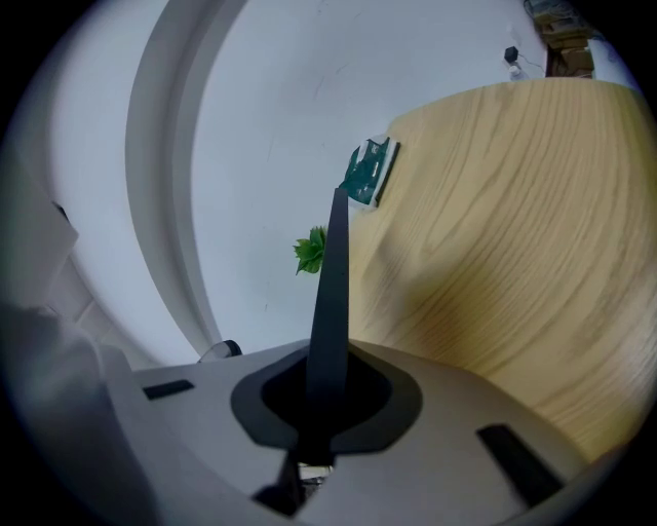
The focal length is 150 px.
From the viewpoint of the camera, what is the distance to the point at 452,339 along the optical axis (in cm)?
12.4

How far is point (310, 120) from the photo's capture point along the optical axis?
0.354 meters

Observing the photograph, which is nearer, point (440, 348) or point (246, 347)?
point (440, 348)

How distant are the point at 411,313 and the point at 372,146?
38.3 centimetres

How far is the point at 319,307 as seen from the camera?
0.302ft

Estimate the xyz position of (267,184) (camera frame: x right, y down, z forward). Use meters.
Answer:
(-0.208, -0.256, 0.453)

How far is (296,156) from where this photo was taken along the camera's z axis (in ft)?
1.353

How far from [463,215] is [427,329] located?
0.456 feet

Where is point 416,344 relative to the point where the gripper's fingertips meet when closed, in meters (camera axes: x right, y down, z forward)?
(0.114, 0.050, 0.061)

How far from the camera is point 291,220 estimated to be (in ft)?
1.749

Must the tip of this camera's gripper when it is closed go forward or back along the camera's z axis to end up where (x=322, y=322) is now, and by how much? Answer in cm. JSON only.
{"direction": "back", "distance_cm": 2.0}

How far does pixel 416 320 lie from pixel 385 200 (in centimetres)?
26.0

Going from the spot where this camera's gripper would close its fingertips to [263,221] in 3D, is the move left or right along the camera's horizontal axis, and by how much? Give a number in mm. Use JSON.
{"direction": "left", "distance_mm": 240}

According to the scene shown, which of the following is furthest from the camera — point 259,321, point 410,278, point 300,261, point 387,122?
point 259,321

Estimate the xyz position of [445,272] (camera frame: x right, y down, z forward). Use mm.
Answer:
(131, 12, 155)

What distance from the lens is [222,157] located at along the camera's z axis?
38.3 centimetres

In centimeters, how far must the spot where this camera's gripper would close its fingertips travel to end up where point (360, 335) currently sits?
23.1

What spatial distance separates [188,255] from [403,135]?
3.087 ft

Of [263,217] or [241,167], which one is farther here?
[263,217]

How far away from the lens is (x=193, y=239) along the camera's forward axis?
542 millimetres

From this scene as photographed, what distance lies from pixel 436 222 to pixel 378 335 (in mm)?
202

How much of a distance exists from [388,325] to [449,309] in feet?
0.360

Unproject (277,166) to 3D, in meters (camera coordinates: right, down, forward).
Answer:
(-0.167, -0.299, 0.425)

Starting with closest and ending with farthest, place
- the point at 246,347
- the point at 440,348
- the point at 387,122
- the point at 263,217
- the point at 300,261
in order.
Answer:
the point at 440,348 < the point at 387,122 < the point at 263,217 < the point at 300,261 < the point at 246,347

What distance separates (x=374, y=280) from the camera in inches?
12.08

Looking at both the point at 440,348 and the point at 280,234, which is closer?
the point at 440,348

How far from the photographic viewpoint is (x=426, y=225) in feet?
0.644
